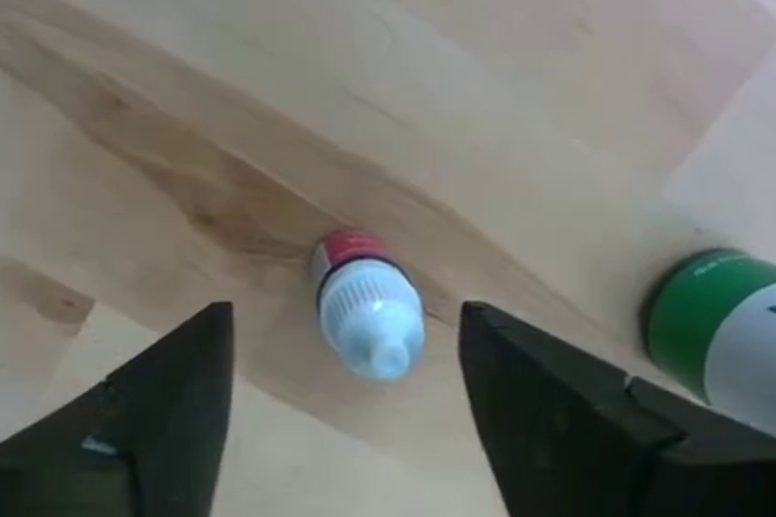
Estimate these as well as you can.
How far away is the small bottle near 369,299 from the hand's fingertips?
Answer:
It measures 1.4 centimetres.
